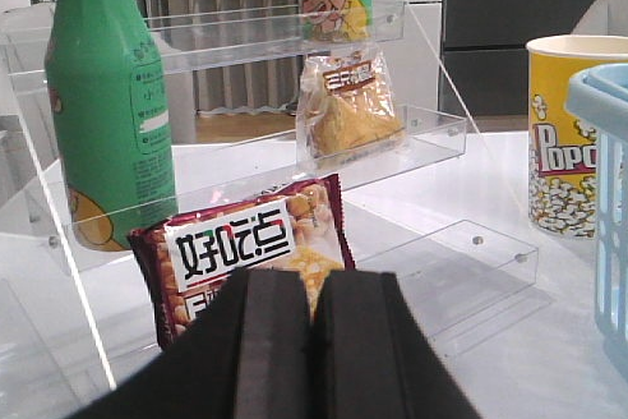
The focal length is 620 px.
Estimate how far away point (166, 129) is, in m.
0.384
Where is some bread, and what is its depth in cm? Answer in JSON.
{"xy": [346, 111], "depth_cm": 48.4}
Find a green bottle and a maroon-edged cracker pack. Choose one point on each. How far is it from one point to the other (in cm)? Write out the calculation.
Green bottle: pixel (104, 97), depth ≈ 34.8 cm
Maroon-edged cracker pack: pixel (250, 251), depth ≈ 37.2 cm
Difference in the image plane ≈ 11.8 cm
Depth difference = 37.2 - 34.8 = 2.4 cm
Distance = sqrt(difference in the image plane^2 + depth difference^2) = sqrt(11.8^2 + 2.4^2) = 12.0 cm
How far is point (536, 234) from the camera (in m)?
0.614
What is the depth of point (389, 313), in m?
0.099
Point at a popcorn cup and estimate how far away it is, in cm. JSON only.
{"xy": [576, 136], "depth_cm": 56.4}
